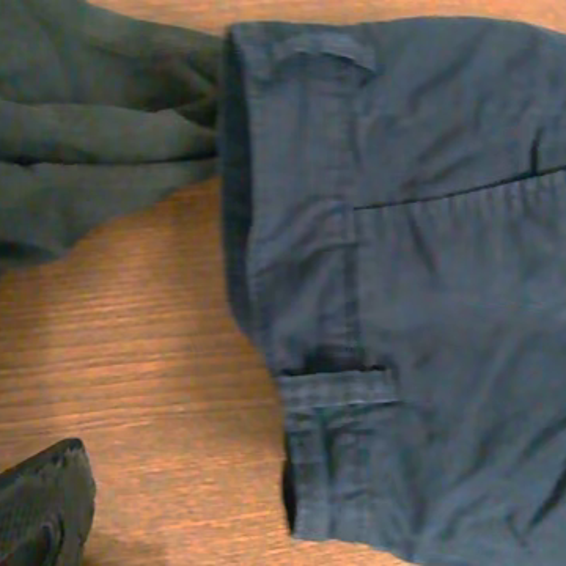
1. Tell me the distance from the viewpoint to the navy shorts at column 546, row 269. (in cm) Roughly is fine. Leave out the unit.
21
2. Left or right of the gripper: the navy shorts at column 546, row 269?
right
